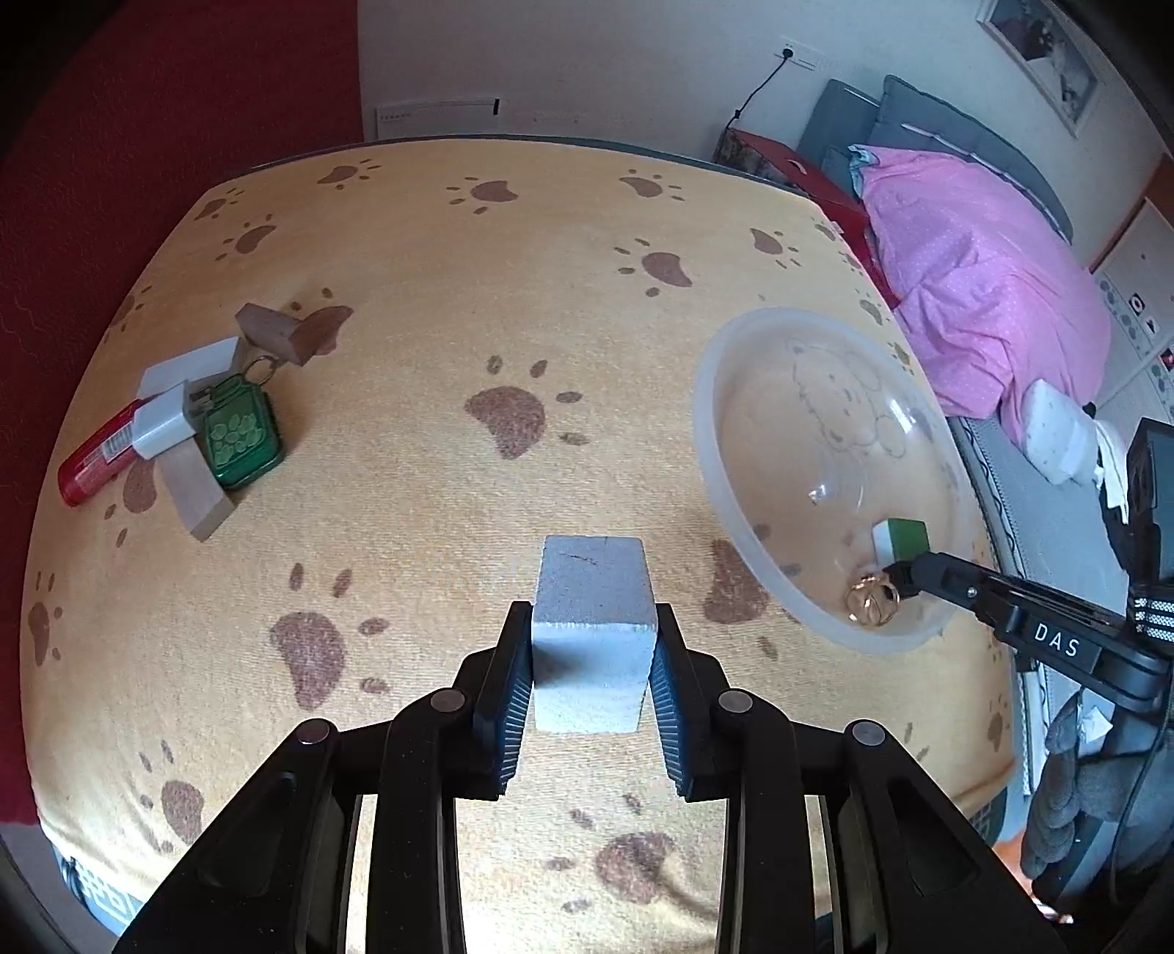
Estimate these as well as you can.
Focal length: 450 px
i need the depth for the paw-print cloth at (511,310)
[mm] Roughly is fine. Format: JSON -> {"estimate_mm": 262}
i need the depth for the white block at (593,630)
[mm] Roughly is fine. Format: JSON -> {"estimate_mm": 102}
i need the depth for the green key tag at (238,435)
[mm] Roughly is fine. Format: JSON -> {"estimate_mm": 181}
How wide is the white block at (593,630) where the fingers would close on it? [mm] Roughly is fine. Format: JSON -> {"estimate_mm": 29}
For the log: distance between the white block at (593,630) and the green key tag at (238,435)? [mm] Roughly is fine. Format: JSON -> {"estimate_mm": 208}
